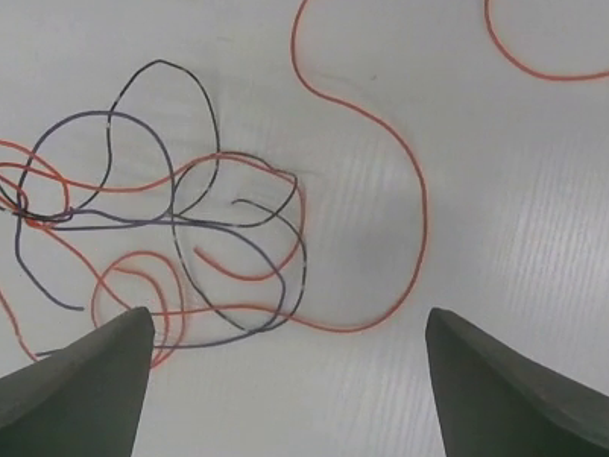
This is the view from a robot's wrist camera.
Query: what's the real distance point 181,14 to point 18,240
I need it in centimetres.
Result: Around 17.3 centimetres.
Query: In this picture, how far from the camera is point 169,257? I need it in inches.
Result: Around 13.6 inches.
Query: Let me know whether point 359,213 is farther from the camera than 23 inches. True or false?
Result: False.
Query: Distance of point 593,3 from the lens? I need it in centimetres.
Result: Around 28.8 centimetres.
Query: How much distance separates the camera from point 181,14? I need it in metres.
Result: Around 0.336 metres.
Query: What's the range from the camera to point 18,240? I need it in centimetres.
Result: Around 37.0 centimetres.
